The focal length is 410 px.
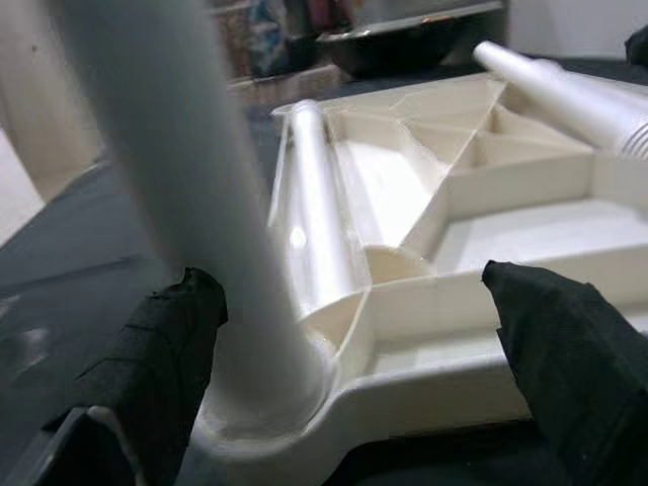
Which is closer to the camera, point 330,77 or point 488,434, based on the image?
point 488,434

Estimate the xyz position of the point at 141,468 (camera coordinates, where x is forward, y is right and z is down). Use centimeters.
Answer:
(6.3, -3.0, 3.5)

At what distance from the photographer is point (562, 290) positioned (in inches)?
3.00

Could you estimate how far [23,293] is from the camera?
11.66 inches

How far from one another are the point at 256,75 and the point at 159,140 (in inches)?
38.03

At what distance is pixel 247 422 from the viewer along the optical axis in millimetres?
125

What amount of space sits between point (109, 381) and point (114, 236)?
0.340 m

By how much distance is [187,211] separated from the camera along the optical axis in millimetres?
102

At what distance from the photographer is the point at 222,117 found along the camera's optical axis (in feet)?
0.337

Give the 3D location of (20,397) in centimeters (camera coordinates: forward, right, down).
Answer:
(19.8, -15.2, 7.5)

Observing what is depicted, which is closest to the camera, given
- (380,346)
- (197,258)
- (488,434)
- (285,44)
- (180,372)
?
(180,372)

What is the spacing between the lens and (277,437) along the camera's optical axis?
0.405 ft

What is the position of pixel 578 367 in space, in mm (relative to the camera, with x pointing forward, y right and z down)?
(70, 42, 21)

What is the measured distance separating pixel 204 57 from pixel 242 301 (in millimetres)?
62

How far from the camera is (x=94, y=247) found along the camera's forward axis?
13.61 inches

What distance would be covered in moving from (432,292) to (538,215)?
130 mm

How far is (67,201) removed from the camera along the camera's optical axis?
458mm

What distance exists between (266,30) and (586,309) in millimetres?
1035

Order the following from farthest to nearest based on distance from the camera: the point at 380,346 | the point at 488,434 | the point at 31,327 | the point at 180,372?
the point at 31,327, the point at 380,346, the point at 488,434, the point at 180,372

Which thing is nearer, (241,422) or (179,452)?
(179,452)

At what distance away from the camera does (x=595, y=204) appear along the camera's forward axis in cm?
25.1

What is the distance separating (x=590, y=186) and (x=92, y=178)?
531 millimetres

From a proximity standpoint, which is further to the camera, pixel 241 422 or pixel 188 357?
pixel 241 422
